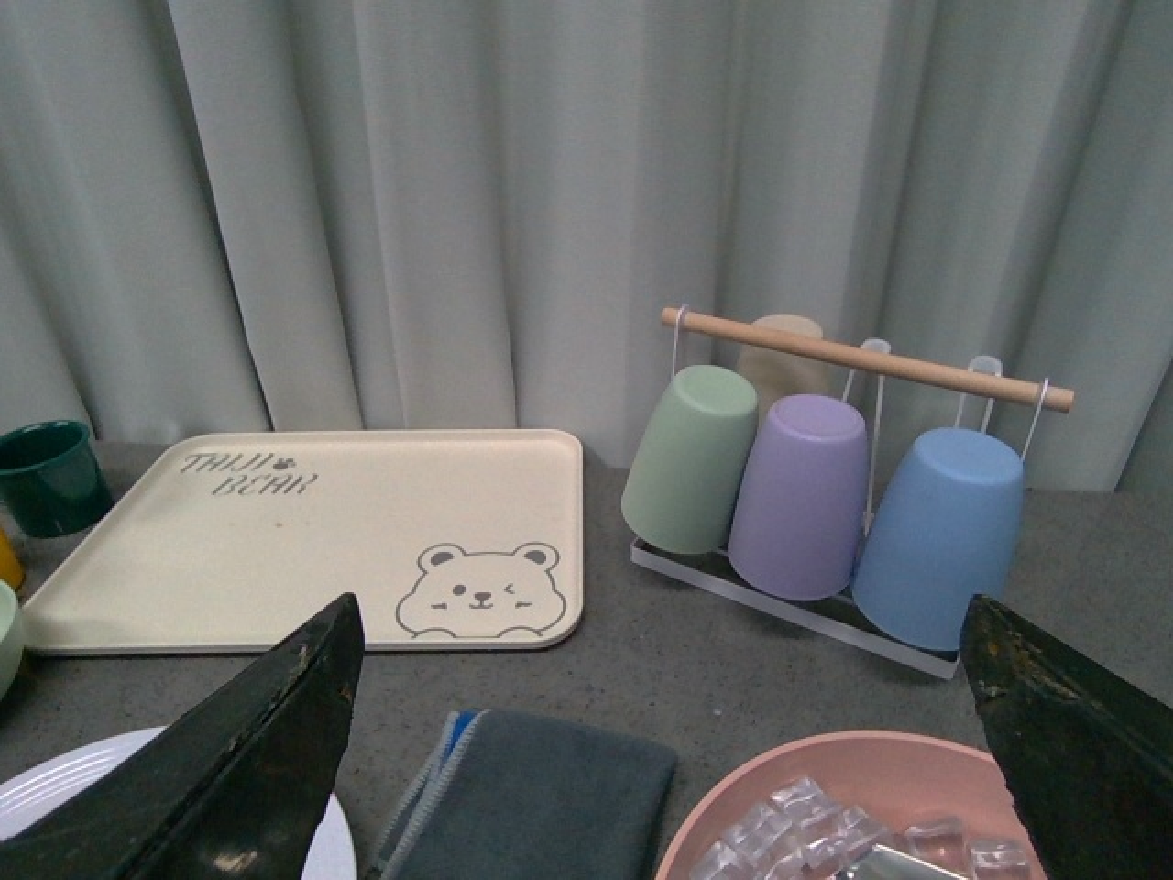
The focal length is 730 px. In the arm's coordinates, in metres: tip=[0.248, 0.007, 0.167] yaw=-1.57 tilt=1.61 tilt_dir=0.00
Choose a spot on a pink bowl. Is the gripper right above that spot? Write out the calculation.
Pink bowl: at (906, 778)
Where the gripper would land: below the picture
Error right in the picture ≈ 0.118 m
Error up in the picture ≈ 0.125 m
Picture right, in the arm's axes = (cos(yaw), sin(yaw)) = (cos(-1.57), sin(-1.57)) = (0.001, -1.000)
Picture up, in the arm's axes = (-sin(yaw), cos(yaw)) = (1.000, 0.001)
Move = error right × picture right + error up × picture up = 0.118 × (0.001, -1.000) + 0.125 × (1.000, 0.001) = (0.125, -0.118) m
Target = tip + move = (0.248, 0.007) + (0.125, -0.118) = (0.373, -0.111) m
Distance to move = √(0.125² + (-0.118)²) = 0.172 m
Lined up (within 0.02 m)? 0.172 ≥ 0.02, so no
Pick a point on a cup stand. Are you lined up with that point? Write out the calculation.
Cup stand: at (836, 618)
Where the gripper would land: below the picture
Error right in the picture ≈ 0.145 m
Error up in the picture ≈ 0.288 m
Picture right, in the arm's axes = (cos(yaw), sin(yaw)) = (cos(-1.57), sin(-1.57)) = (0.001, -1.000)
Picture up, in the arm's axes = (-sin(yaw), cos(yaw)) = (1.000, 0.001)
Move = error right × picture right + error up × picture up = 0.145 × (0.001, -1.000) + 0.288 × (1.000, 0.001) = (0.288, -0.145) m
Target = tip + move = (0.248, 0.007) + (0.288, -0.145) = (0.536, -0.138) m
Distance to move = √(0.288² + (-0.145)²) = 0.322 m
Lined up (within 0.02 m)? 0.322 ≥ 0.02, so no
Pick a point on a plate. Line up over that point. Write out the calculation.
Plate: at (30, 796)
Where the gripper would land: below the picture
Error right in the picture ≈ -0.287 m
Error up in the picture ≈ 0.155 m
Picture right, in the arm's axes = (cos(yaw), sin(yaw)) = (cos(-1.57), sin(-1.57)) = (0.001, -1.000)
Picture up, in the arm's axes = (-sin(yaw), cos(yaw)) = (1.000, 0.001)
Move = error right × picture right + error up × picture up = -0.287 × (0.001, -1.000) + 0.155 × (1.000, 0.001) = (0.155, 0.287) m
Target = tip + move = (0.248, 0.007) + (0.155, 0.287) = (0.403, 0.294) m
Distance to move = √(0.155² + 0.287²) = 0.326 m
Lined up already (within 0.02 m)? 0.326 ≥ 0.02, so no
